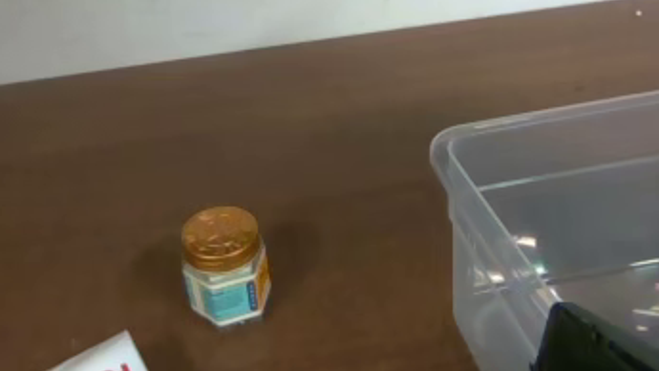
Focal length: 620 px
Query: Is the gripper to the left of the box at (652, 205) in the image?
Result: yes
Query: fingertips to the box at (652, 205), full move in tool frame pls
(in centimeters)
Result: right by 19.7; down by 9.4; forward by 17.7
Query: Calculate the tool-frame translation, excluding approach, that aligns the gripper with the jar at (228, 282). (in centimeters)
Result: left by 0.7; down by 13.5
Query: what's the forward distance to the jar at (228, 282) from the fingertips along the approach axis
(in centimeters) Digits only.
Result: 17.0
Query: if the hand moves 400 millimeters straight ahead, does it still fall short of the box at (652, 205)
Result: no
